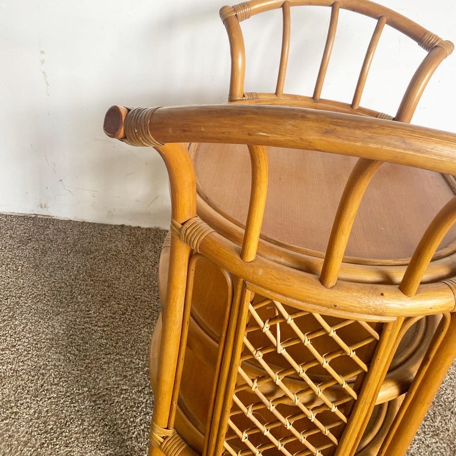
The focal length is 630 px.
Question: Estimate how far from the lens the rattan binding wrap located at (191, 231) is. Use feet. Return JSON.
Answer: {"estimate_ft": 2.5}

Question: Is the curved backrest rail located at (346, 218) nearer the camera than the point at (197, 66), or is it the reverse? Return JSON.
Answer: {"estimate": "curved backrest rail located at (346, 218)"}

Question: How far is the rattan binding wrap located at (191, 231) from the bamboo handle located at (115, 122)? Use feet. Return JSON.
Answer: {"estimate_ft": 0.5}

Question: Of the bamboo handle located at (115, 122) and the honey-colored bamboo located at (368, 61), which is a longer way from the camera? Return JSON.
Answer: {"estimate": "honey-colored bamboo"}

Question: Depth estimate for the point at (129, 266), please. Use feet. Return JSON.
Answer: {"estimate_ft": 5.5}

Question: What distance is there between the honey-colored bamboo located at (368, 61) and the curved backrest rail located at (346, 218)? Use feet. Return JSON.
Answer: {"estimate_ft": 2.2}

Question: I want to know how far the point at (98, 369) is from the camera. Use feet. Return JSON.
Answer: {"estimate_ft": 4.5}

